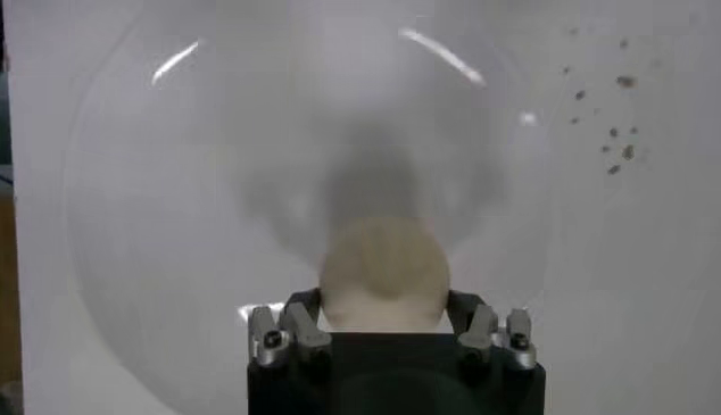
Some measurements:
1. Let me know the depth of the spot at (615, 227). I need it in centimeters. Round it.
28 centimeters
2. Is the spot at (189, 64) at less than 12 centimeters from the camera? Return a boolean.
false
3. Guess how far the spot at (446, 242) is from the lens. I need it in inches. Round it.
10 inches
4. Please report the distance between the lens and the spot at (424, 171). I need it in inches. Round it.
10 inches
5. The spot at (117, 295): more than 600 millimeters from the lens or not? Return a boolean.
false
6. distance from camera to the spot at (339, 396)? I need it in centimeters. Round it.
13 centimeters
